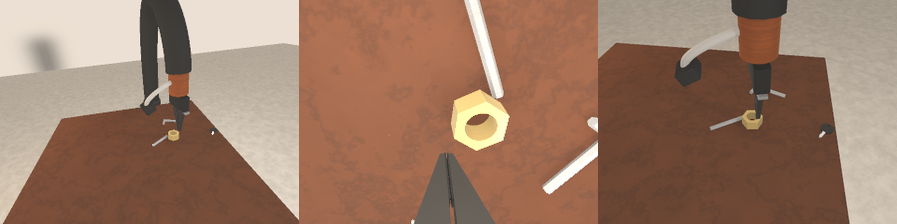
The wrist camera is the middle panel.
Query: Please tell me the depth of pixel [416, 31] as seen from the camera. Roughly is fine.
Result: 0.15m
Query: Please tell me the depth of the hex key near [585, 155] as seen from the camera. Roughly is fine.
Result: 0.22m
Query: Please tell me the depth of the nut near [481, 131] as seen from the camera. Roughly is fine.
Result: 0.19m
Query: Please tell me the depth of pixel [468, 127] as seen from the camera. Roughly is fine.
Result: 0.19m
Query: Please tell me the depth of pixel [593, 141] as seen from the camera. Roughly is fine.
Result: 0.22m
